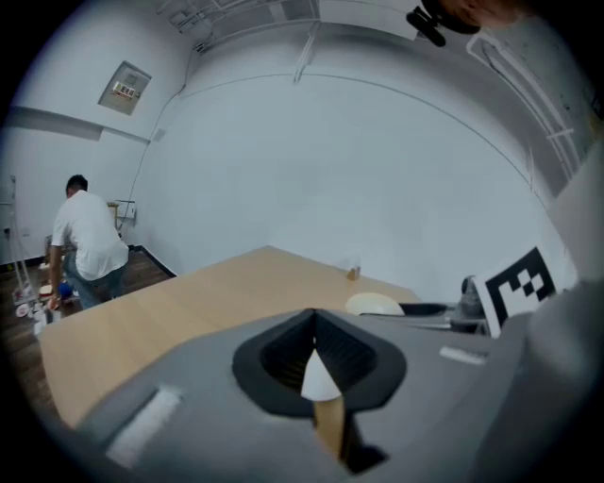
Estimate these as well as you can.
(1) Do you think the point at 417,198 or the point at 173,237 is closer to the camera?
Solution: The point at 417,198 is closest.
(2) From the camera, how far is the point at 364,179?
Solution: The depth is 0.73 m.
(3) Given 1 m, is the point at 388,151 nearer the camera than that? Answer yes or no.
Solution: yes
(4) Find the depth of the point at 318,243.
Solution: It's 0.82 m away.
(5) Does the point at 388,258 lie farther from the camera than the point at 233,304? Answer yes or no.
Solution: yes
